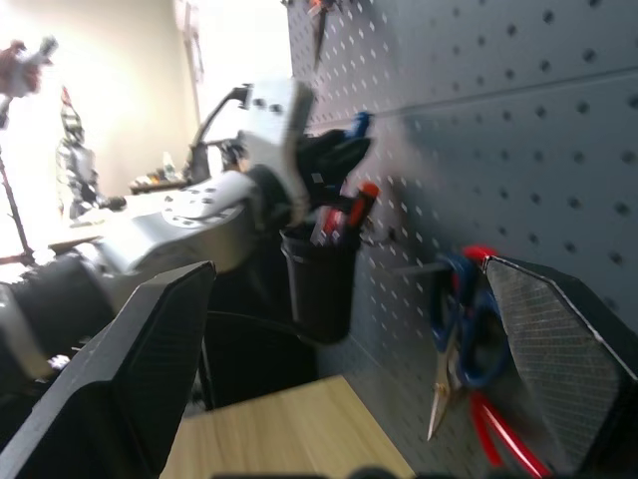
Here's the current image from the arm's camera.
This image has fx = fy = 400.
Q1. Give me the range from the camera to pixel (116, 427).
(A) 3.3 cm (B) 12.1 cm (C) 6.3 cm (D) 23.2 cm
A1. C

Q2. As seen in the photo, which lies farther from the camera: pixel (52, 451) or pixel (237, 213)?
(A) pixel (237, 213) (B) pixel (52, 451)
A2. A

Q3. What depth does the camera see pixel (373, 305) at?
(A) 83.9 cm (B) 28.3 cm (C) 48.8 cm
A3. C

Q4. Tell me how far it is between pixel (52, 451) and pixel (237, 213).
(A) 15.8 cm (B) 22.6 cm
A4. B

